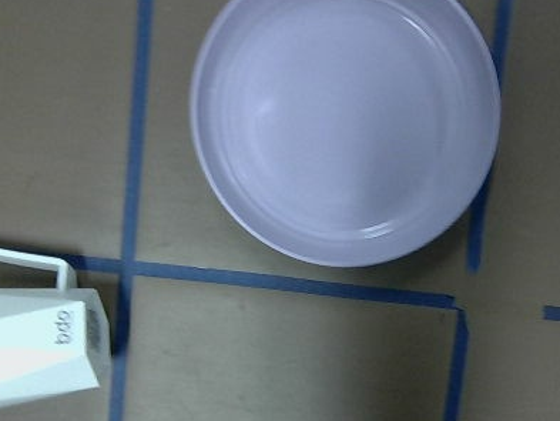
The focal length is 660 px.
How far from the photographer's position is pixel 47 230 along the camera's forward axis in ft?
1.55

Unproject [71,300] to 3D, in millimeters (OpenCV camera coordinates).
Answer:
(-131, 57, 425)

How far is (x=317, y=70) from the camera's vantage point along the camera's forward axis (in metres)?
0.45

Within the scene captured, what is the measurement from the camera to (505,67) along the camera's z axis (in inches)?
17.74

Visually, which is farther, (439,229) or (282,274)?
(282,274)

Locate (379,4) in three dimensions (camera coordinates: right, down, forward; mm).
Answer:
(66, -136, 443)

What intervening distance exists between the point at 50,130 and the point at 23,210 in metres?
0.06

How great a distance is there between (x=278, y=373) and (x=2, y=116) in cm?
26.1

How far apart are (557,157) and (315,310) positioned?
201 millimetres

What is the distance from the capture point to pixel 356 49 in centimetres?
45.0

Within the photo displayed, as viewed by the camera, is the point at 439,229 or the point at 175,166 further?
the point at 175,166

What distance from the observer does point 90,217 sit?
0.47 m

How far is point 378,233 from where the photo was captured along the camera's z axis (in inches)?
17.80

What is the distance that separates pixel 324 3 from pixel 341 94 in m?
0.06

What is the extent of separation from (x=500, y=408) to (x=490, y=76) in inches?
9.28

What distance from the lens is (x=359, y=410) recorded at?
18.46 inches

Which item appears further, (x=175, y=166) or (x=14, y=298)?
(x=175, y=166)

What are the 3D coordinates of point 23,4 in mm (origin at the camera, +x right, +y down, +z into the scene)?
(-172, -137, 465)

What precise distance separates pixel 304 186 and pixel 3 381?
0.743 ft

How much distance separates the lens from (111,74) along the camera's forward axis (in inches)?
18.29

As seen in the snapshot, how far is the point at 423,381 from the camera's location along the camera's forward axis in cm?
46.5
